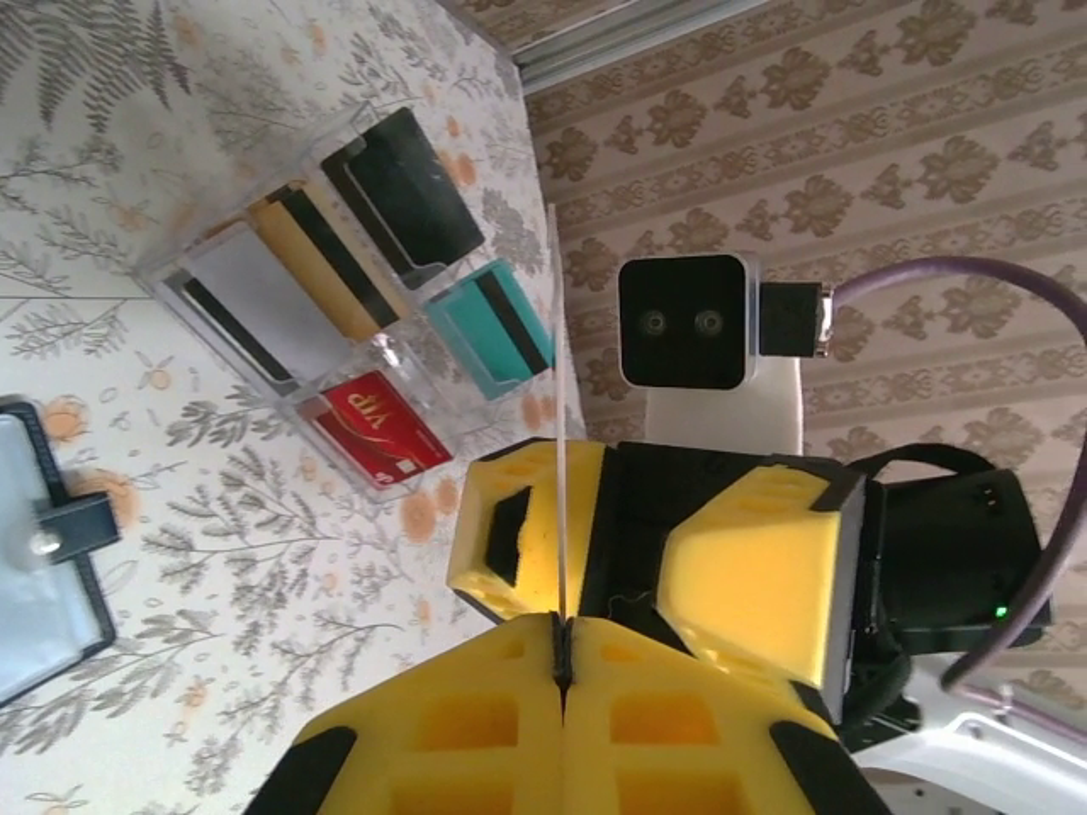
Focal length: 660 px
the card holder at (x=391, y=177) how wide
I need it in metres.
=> 0.054 m
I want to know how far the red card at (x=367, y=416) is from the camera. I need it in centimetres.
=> 39.1 cm
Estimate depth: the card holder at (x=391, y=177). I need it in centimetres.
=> 34.3 cm
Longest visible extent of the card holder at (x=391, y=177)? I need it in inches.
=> 3.3 in
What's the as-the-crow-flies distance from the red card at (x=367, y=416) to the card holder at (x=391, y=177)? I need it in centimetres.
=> 13.6 cm
